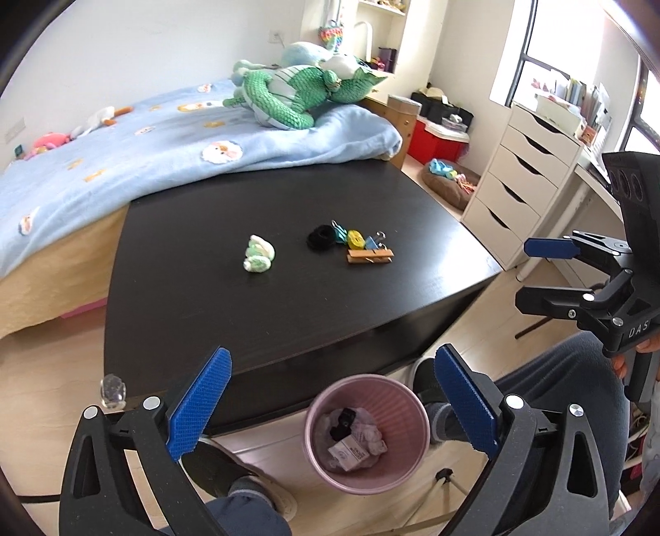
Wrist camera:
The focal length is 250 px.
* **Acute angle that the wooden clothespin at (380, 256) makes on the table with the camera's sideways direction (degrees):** 9 degrees
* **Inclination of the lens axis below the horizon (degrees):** 47 degrees
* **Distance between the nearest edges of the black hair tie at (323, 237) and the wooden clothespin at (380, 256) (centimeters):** 2.5 centimetres
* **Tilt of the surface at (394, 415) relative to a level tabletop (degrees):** 85 degrees
